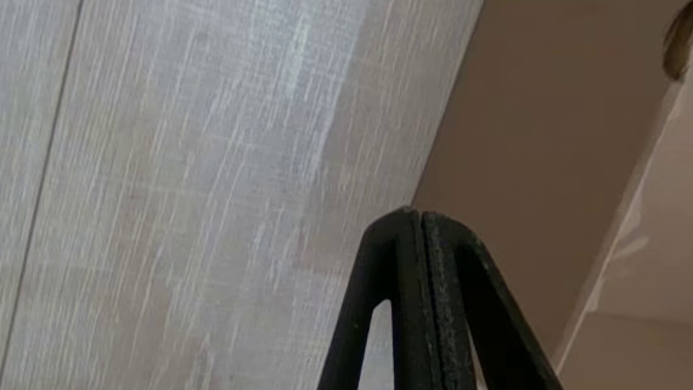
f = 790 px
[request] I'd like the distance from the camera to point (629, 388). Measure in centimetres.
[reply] 36.4
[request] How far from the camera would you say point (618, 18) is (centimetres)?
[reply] 28.9
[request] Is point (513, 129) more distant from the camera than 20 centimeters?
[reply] yes
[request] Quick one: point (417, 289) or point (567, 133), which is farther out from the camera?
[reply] point (567, 133)
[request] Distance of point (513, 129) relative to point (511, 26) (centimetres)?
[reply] 4.5
